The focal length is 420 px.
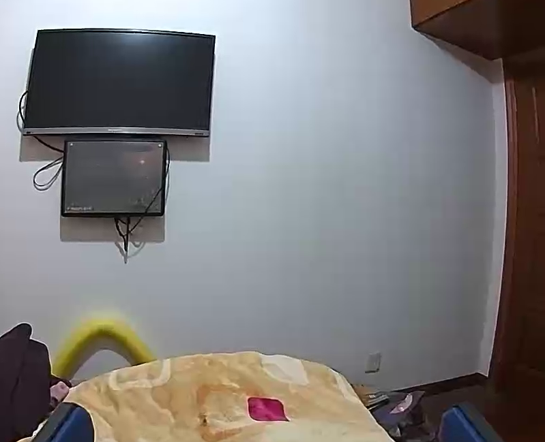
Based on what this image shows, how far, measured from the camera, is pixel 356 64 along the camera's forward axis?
1.929 metres

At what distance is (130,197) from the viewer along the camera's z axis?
1.501 meters

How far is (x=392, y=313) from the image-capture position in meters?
2.024

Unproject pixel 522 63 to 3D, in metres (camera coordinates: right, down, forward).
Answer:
(1.478, -1.006, 2.076)

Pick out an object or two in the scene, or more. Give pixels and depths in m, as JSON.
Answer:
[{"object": "smaller screen", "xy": [114, 178], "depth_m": 1.479}, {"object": "TV", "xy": [119, 83], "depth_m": 1.479}]

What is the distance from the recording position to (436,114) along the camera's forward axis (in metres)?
2.114

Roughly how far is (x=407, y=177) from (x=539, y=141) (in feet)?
2.820

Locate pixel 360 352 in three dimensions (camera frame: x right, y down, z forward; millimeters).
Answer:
(437, 639, 1963)

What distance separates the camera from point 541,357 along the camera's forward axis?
1.875 m

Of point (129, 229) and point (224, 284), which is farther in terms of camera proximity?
point (224, 284)

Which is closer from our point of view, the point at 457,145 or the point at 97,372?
the point at 97,372

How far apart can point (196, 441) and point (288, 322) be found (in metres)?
1.111

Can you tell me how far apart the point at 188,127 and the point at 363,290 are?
1.093m

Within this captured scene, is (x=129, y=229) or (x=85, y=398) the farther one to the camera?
(x=129, y=229)

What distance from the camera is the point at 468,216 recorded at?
2.208 m

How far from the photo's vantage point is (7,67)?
137.8 centimetres

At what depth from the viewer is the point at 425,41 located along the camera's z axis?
6.881 feet

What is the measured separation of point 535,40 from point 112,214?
2.297 meters
